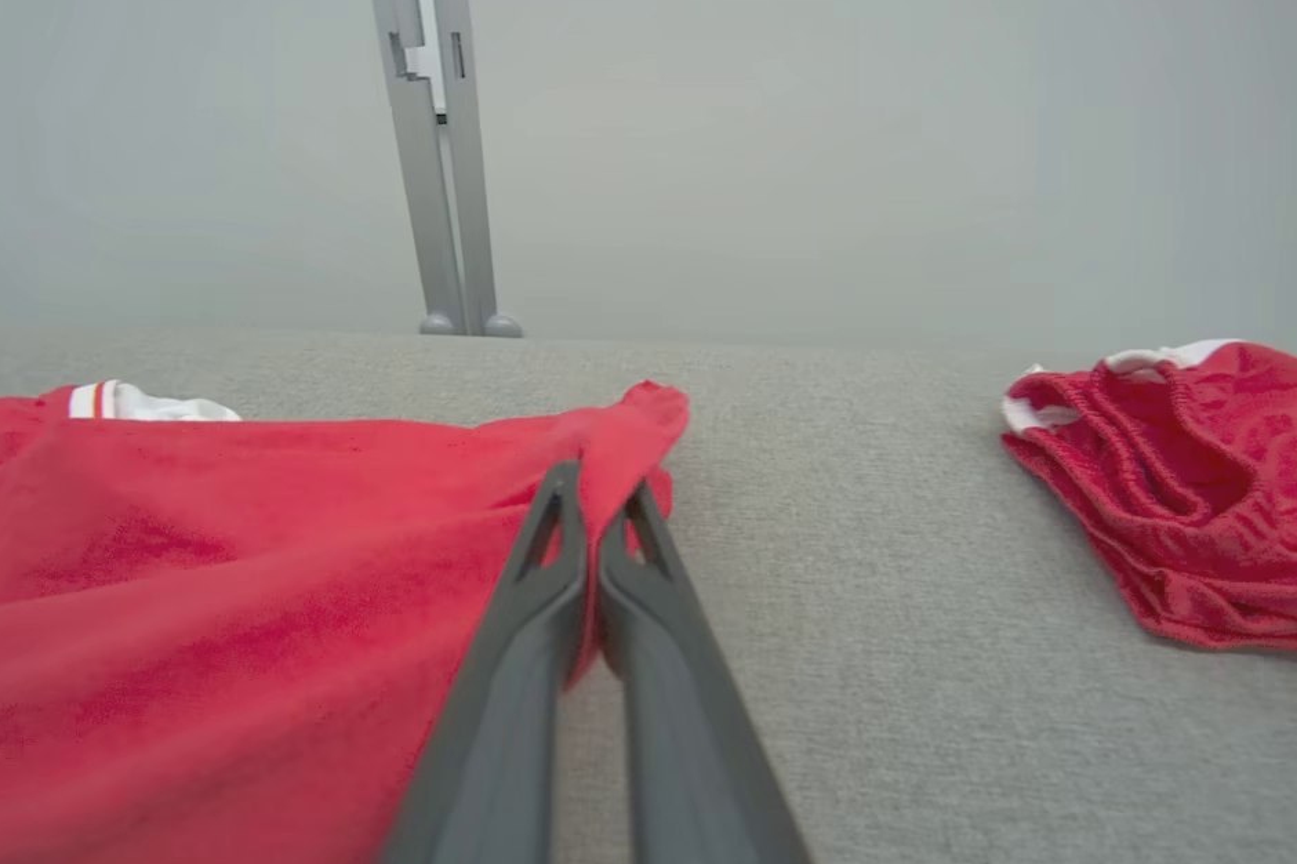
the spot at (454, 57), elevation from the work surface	11.5 centimeters
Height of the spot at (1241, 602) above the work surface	1.5 centimeters
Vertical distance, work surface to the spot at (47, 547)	3.8 centimeters
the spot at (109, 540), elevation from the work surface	4.0 centimeters
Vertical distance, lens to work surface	17.8 centimeters
